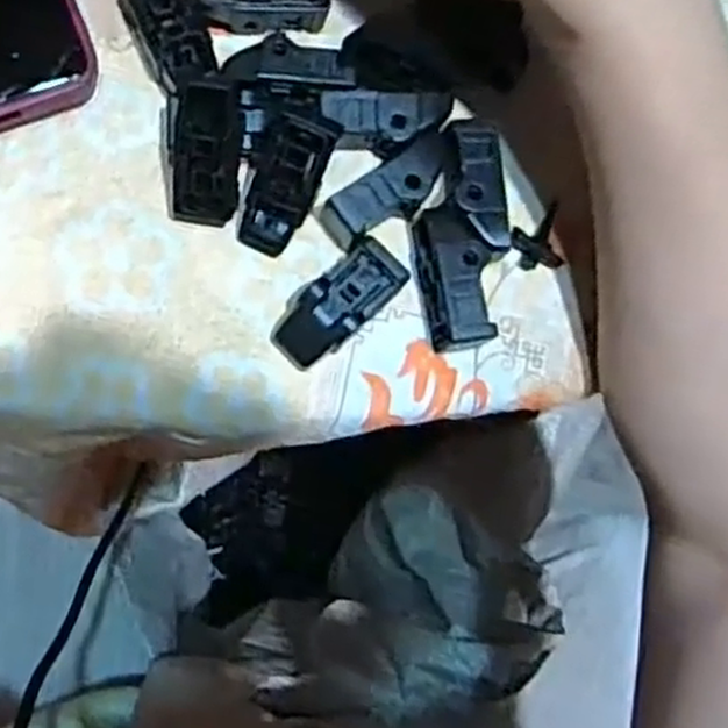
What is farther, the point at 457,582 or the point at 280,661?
the point at 457,582

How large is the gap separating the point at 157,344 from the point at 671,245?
0.561 feet

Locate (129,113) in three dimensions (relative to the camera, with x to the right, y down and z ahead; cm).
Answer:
(-9.0, -9.5, 33.5)

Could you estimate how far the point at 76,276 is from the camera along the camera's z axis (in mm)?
319

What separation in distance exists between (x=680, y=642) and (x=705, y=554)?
30 mm

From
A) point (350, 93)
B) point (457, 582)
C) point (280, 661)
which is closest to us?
point (350, 93)

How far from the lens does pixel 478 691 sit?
0.563 metres

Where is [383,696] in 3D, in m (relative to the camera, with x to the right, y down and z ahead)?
(0.007, 0.204, 0.580)

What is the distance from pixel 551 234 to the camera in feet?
1.169

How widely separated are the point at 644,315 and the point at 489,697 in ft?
1.064

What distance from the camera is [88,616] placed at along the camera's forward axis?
533 mm

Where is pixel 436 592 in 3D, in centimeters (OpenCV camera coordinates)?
(4.5, 15.8, 65.5)

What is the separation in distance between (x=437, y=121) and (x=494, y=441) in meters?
0.333

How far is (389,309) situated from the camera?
33.8cm

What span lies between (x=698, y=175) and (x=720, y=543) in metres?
0.118

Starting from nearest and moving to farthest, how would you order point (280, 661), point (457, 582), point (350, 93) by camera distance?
point (350, 93) → point (280, 661) → point (457, 582)

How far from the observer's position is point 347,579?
80.6 centimetres

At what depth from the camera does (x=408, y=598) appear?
0.681m

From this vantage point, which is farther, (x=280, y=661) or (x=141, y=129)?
(x=280, y=661)

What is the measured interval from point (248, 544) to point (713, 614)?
0.655 m

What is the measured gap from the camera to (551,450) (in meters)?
0.605

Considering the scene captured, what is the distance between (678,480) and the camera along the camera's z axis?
0.325 meters
